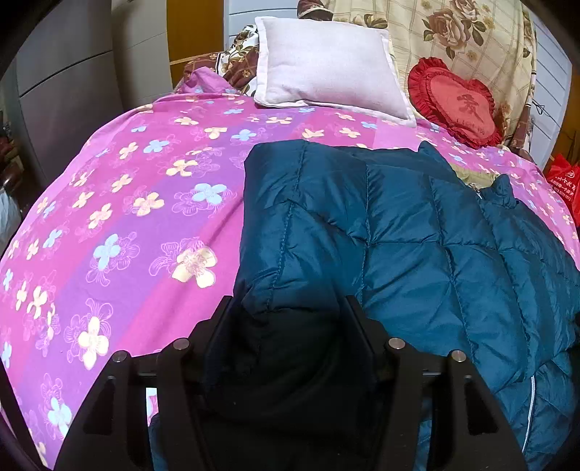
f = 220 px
[request] Give the depth of the red heart cushion located at (457,101) relative to the camera.
[reply] Around 491mm.
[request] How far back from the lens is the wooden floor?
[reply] Can't see any wooden floor.
[request] What's the depth to pixel (365,349)?
[reply] Around 68mm.
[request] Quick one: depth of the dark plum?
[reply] Not in view.
[request] Is there a pink flowered bedspread in view? Write 1 for yes and 0 for no.
[reply] 1
[request] Is a white pillow in the frame? Write 1 for yes and 0 for no.
[reply] 1
[request] What's the distance from my viewpoint to pixel (233,379)?
[reply] Around 81mm.
